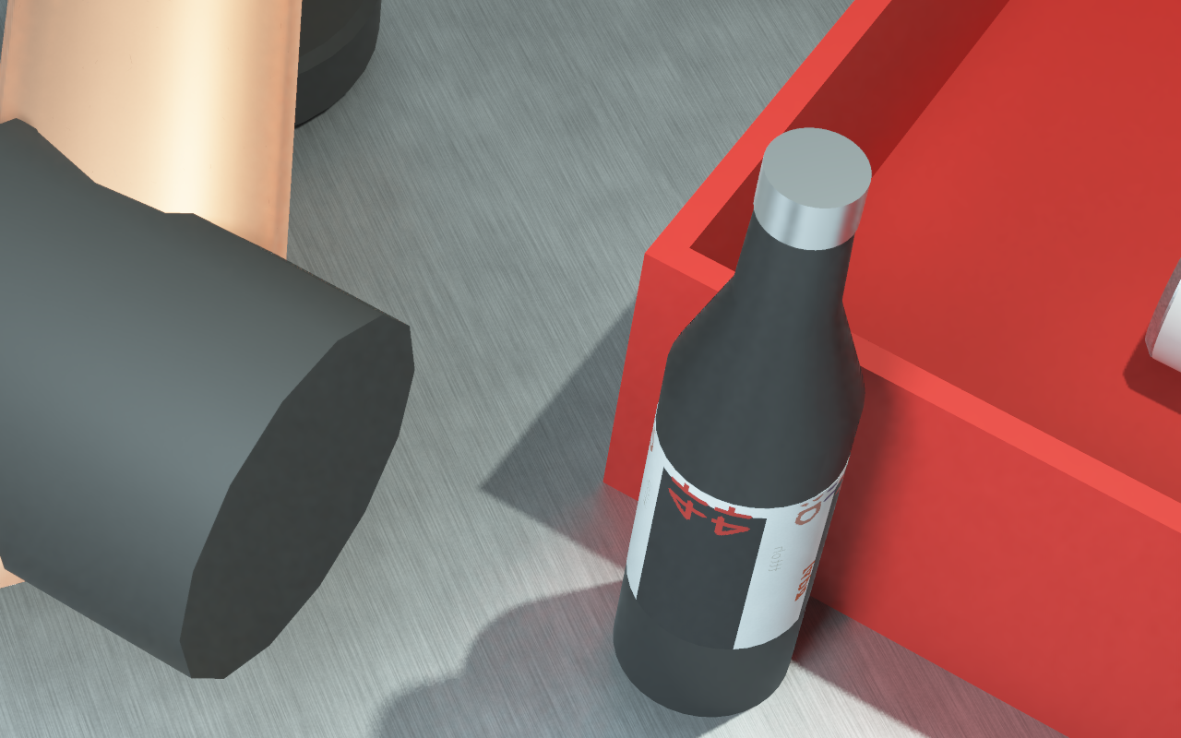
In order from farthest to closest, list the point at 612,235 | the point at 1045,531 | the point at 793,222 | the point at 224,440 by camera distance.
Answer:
1. the point at 612,235
2. the point at 1045,531
3. the point at 793,222
4. the point at 224,440

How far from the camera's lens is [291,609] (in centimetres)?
79.0

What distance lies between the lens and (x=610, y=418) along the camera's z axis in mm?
1037

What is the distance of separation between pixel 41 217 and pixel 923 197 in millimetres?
462

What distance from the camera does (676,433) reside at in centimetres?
86.9

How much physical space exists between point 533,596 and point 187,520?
290 millimetres

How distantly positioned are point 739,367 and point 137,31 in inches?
7.71

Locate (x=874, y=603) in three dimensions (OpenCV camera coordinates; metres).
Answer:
(0.094, 0.078, 0.981)

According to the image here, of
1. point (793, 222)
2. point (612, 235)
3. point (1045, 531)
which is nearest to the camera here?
point (793, 222)

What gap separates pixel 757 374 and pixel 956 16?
1.046ft

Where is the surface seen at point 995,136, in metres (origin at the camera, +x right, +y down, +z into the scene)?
(0.157, -0.090, 1.141)

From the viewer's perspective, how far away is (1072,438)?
3.443 ft

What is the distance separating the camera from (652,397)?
3.190ft

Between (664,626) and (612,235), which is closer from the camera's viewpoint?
(664,626)

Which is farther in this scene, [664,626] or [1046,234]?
[1046,234]

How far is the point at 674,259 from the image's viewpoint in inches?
36.44

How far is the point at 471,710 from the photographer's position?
0.954 meters

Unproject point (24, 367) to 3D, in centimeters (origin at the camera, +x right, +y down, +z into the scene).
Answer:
(-13.8, 0.0, 72.0)

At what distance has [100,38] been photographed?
77.9 centimetres

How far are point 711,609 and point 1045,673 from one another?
12.0 cm

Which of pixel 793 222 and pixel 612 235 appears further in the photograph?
pixel 612 235

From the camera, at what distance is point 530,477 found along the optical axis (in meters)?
1.016

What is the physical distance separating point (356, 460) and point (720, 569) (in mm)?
160
